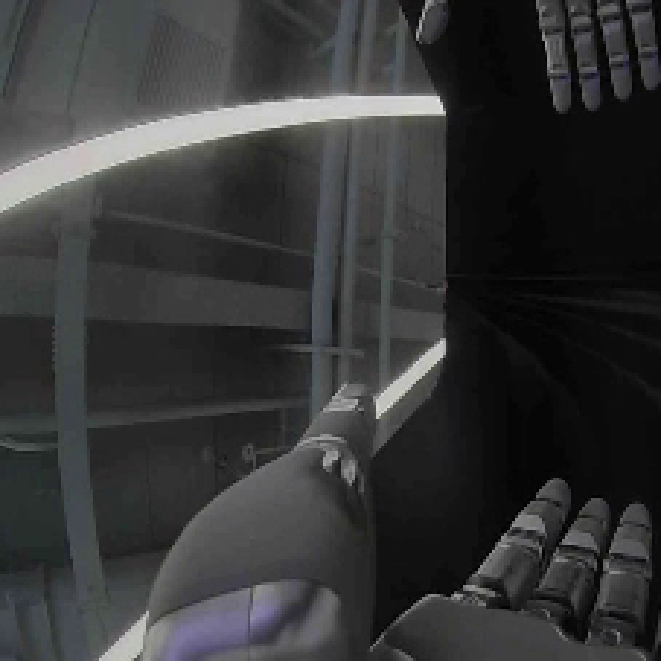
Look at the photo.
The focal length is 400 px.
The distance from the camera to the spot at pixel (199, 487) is 2.40 m.
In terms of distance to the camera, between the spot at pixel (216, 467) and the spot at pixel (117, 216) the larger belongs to the spot at pixel (216, 467).
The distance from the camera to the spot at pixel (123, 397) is 2.13 m.
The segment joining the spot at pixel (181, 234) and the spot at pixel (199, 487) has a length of 1.22 m.
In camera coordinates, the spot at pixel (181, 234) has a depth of 2.20 m.
